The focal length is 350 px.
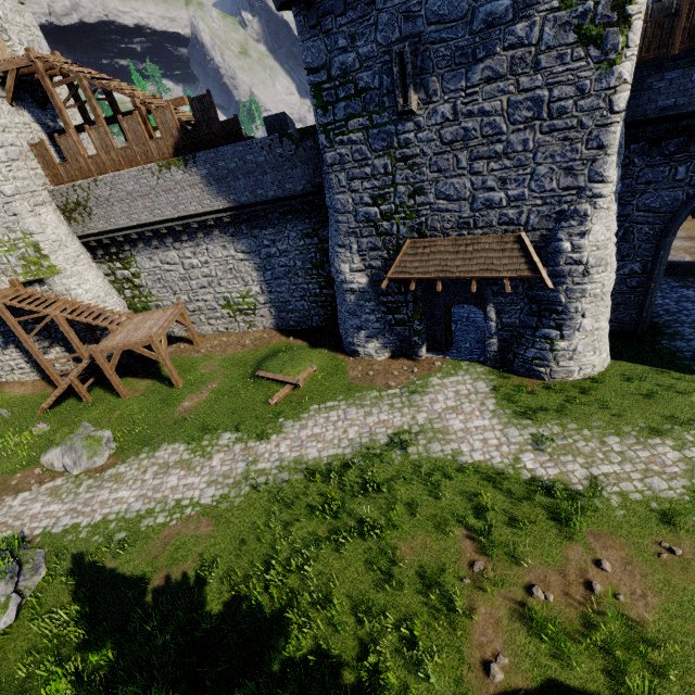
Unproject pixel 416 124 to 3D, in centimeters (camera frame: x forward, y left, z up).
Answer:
(1192, -237, 766)

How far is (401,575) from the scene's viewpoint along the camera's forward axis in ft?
29.9

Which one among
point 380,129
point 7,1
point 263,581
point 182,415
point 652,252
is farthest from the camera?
point 7,1

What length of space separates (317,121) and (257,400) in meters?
12.1

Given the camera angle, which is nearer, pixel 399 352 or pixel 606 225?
pixel 606 225

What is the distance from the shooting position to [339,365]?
58.6 feet

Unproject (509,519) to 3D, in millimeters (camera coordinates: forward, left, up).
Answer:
(9766, -4562, -4837)

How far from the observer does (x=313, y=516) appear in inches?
434

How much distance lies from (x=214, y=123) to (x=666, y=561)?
73.0 feet

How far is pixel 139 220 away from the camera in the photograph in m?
18.9

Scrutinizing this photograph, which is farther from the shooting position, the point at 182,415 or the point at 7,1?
the point at 7,1

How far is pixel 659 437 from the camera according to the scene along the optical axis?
11.0 metres

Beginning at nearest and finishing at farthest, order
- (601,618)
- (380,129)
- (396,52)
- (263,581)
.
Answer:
(601,618) < (263,581) < (396,52) < (380,129)

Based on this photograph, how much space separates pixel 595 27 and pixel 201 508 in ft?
60.2

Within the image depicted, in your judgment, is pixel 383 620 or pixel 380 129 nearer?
pixel 383 620

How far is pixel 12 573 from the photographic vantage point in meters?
10.5

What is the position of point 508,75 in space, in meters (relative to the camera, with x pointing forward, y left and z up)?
(10.26, -4.76, 8.03)

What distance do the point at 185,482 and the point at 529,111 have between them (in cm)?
1718

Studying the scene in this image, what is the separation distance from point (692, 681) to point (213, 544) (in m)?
11.6

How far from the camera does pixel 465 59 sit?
10469mm

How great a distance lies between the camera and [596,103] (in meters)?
9.80

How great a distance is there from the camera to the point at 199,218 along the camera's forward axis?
60.0ft

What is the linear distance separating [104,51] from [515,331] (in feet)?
367
